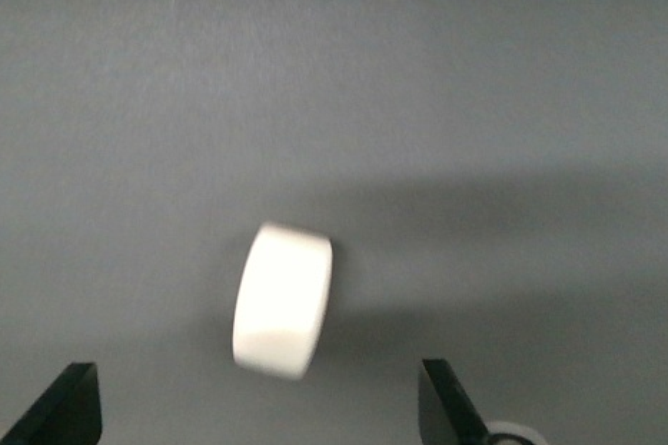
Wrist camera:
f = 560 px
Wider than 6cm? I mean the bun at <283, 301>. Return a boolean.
false
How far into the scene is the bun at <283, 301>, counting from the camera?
22.0cm
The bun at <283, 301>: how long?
6.1cm
